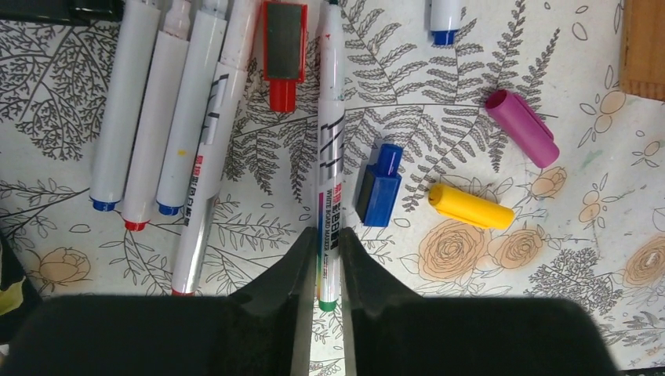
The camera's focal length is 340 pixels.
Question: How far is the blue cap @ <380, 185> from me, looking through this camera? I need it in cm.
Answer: About 13.2 cm.

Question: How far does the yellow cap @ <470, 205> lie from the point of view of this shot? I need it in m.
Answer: About 0.150 m.

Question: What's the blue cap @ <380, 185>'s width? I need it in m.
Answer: About 0.015 m.

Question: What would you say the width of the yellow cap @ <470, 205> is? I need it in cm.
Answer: About 1.3 cm.

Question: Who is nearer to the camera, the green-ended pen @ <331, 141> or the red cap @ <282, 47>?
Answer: The red cap.

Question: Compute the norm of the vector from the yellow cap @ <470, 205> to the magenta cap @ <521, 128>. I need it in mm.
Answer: About 38 mm.

